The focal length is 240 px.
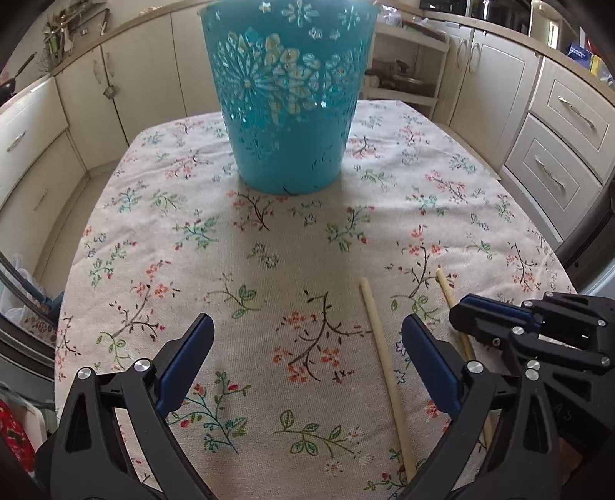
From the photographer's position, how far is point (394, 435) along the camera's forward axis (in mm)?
88

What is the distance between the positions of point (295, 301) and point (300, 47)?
14.8 cm

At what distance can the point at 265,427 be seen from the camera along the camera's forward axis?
0.093 meters

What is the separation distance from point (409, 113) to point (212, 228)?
0.378 metres

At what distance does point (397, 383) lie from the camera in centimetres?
10.7

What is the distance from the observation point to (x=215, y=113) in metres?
0.307

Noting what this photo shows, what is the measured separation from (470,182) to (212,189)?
0.285 meters

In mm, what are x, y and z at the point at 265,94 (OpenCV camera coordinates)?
(-24, -94, 119)

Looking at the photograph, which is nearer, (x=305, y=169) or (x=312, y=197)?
(x=305, y=169)

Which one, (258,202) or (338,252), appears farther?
(258,202)

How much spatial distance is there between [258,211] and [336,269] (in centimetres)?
7.8

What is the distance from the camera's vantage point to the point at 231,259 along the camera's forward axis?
0.511ft

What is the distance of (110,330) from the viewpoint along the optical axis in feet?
0.372

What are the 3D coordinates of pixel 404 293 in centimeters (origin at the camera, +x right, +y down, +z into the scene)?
(6.4, 2.8, 14.3)

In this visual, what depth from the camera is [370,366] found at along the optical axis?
11.4 cm

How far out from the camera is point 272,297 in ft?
0.460

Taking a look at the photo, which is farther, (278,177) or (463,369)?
(278,177)

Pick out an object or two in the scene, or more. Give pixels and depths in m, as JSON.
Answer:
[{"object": "turquoise cut-out basket", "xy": [288, 96], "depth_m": 0.121}]
